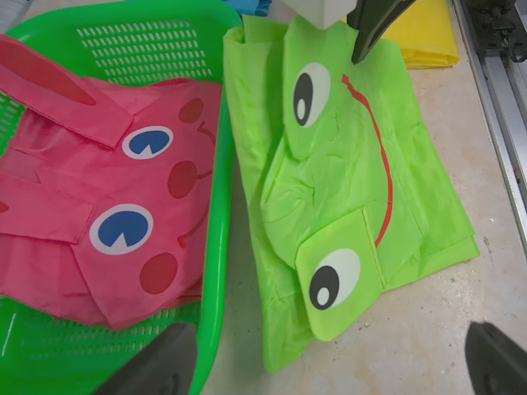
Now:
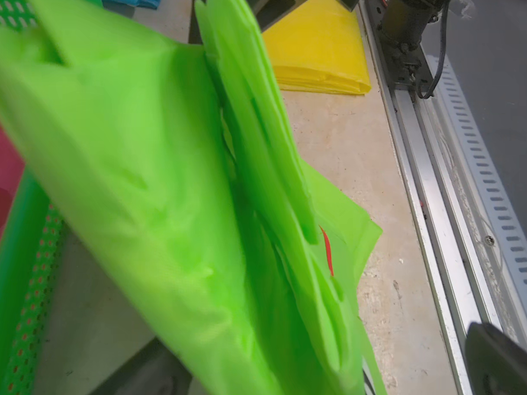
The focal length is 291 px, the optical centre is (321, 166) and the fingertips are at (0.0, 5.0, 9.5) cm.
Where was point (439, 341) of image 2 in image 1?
out of view
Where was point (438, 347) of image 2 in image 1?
out of view
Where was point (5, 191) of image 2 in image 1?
[191, 162]
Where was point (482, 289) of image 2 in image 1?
out of view
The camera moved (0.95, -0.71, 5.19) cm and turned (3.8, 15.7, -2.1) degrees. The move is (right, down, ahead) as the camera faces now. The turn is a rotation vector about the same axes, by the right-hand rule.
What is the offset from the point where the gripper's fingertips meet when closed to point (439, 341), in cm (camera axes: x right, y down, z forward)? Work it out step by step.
Match in image 1: out of view, so can't triangulate
Depth ≈ 24.5 cm
Right of the camera ≈ 9.9 cm
Down from the camera ≈ 13.7 cm
From the fingertips = (right, down, depth) - fingertips = (9.9, 13.7, 24.5) - (0.0, 5.0, 9.5) = (9.9, 8.7, 15.0) cm
Between the fingers? no
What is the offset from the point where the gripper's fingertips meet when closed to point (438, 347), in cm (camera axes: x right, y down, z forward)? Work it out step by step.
Match in image 1: out of view, so can't triangulate
Depth ≈ 24.2 cm
Right of the camera ≈ 9.7 cm
Down from the camera ≈ 14.0 cm
From the fingertips = (right, down, depth) - fingertips = (9.7, 14.0, 24.2) - (0.0, 5.0, 9.5) = (9.7, 9.0, 14.7) cm
Between the fingers? no
